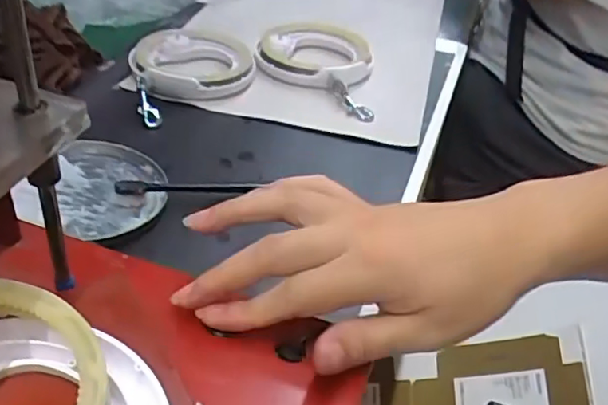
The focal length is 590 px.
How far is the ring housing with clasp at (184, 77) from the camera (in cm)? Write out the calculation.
Opposite edges: (138, 110), (255, 63)
Actual span ≈ 13.5 cm
Span in the image = sqrt((255 - 138)^2 + (110 - 63)^2) = 126 px
Depth = focal length * actual span / span in the image = 590 * 13.5 / 126 = 63.2 cm
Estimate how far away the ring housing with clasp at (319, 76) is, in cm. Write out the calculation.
Opposite edges: (255, 56), (374, 115)
Actual span ≈ 15.1 cm
Span in the image = sqrt((374 - 255)^2 + (115 - 56)^2) = 133 px
Depth = focal length * actual span / span in the image = 590 * 15.1 / 133 = 67.0 cm
